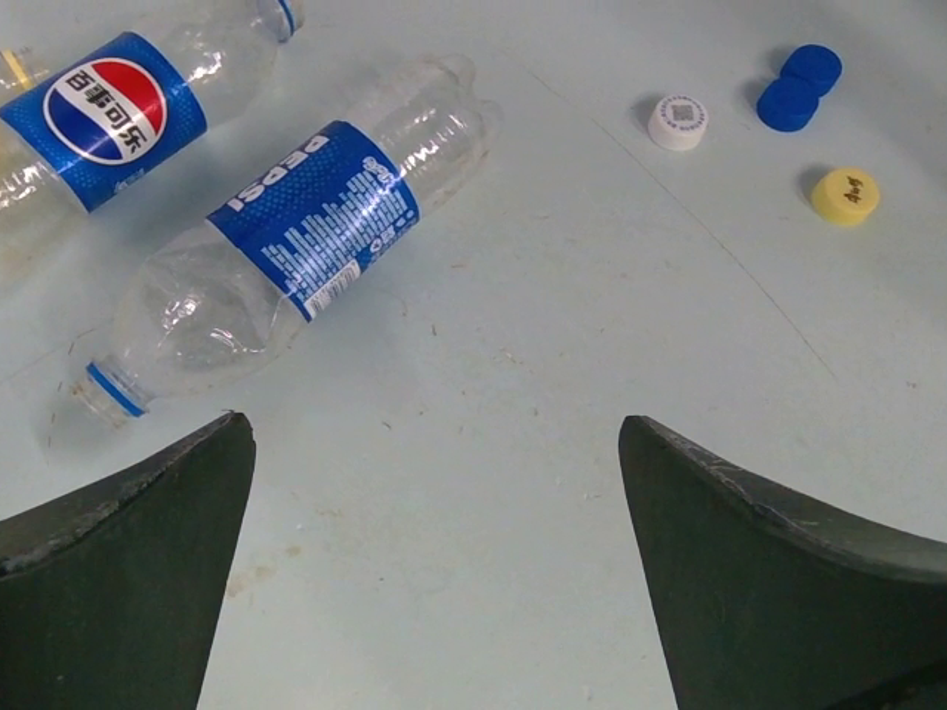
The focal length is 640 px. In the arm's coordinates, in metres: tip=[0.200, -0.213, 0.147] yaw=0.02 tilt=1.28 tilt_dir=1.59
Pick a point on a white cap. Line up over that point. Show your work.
White cap: at (678, 119)
Where the gripper would land: (430, 520)
Offset right in the picture ≈ 0.135 m
Offset up in the picture ≈ 0.214 m
Picture right, in the arm's axes = (cos(yaw), sin(yaw)) = (cos(0.02), sin(0.02)) = (1.000, 0.020)
Picture up, in the arm's axes = (-sin(yaw), cos(yaw)) = (-0.020, 1.000)
Move = offset right × picture right + offset up × picture up = 0.135 × (1.000, 0.020) + 0.214 × (-0.020, 1.000) = (0.131, 0.217) m
New position = tip + move = (0.200, -0.213) + (0.131, 0.217) = (0.331, 0.004) m
Length of the move = √(0.131² + 0.217²) = 0.253 m
Lined up before moving (within 0.02 m)? 0.253 ≥ 0.02, so no
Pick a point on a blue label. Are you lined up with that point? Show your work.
Blue label: at (111, 117)
Where the gripper would land: (430, 520)
Offset right in the picture ≈ -0.150 m
Offset up in the picture ≈ 0.177 m
Picture right, in the arm's axes = (cos(yaw), sin(yaw)) = (cos(0.02), sin(0.02)) = (1.000, 0.020)
Picture up, in the arm's axes = (-sin(yaw), cos(yaw)) = (-0.020, 1.000)
Move = offset right × picture right + offset up × picture up = -0.150 × (1.000, 0.020) + 0.177 × (-0.020, 1.000) = (-0.154, 0.174) m
New position = tip + move = (0.200, -0.213) + (-0.154, 0.174) = (0.046, -0.039) m
Length of the move = √((-0.154)² + 0.174²) = 0.232 m
Lined up (within 0.02 m)? 0.232 ≥ 0.02, so no
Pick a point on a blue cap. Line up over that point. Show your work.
Blue cap: at (813, 65)
Where the gripper would land: (430, 520)
Offset right in the picture ≈ 0.217 m
Offset up in the picture ≈ 0.251 m
Picture right, in the arm's axes = (cos(yaw), sin(yaw)) = (cos(0.02), sin(0.02)) = (1.000, 0.020)
Picture up, in the arm's axes = (-sin(yaw), cos(yaw)) = (-0.020, 1.000)
Move = offset right × picture right + offset up × picture up = 0.217 × (1.000, 0.020) + 0.251 × (-0.020, 1.000) = (0.212, 0.255) m
New position = tip + move = (0.200, -0.213) + (0.212, 0.255) = (0.412, 0.042) m
Length of the move = √(0.212² + 0.255²) = 0.332 m
Lined up before moving (within 0.02 m)? 0.332 ≥ 0.02, so no
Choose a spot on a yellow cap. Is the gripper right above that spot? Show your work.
Yellow cap: at (844, 195)
Where the gripper would land: (430, 520)
Offset right in the picture ≈ 0.214 m
Offset up in the picture ≈ 0.163 m
Picture right, in the arm's axes = (cos(yaw), sin(yaw)) = (cos(0.02), sin(0.02)) = (1.000, 0.020)
Picture up, in the arm's axes = (-sin(yaw), cos(yaw)) = (-0.020, 1.000)
Move = offset right × picture right + offset up × picture up = 0.214 × (1.000, 0.020) + 0.163 × (-0.020, 1.000) = (0.211, 0.167) m
New position = tip + move = (0.200, -0.213) + (0.211, 0.167) = (0.411, -0.046) m
Length of the move = √(0.211² + 0.167²) = 0.269 m
Lined up (within 0.02 m)? 0.269 ≥ 0.02, so no
